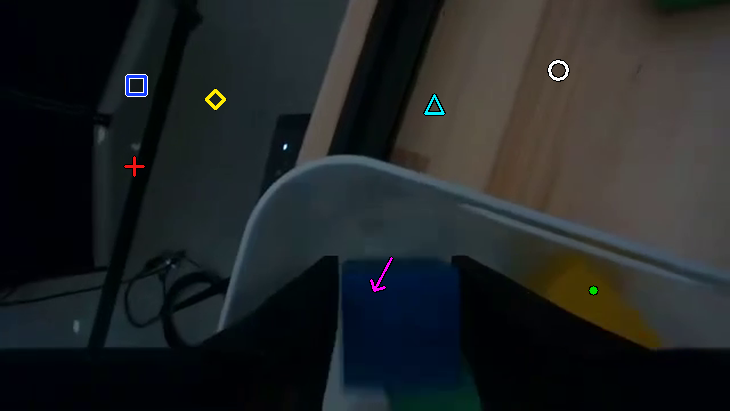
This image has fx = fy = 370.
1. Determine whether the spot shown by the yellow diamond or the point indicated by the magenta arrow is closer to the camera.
point indicated by the magenta arrow
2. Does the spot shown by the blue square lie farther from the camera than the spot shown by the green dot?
yes
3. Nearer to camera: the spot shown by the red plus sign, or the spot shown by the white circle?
spot shown by the white circle
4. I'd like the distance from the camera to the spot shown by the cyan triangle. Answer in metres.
0.148
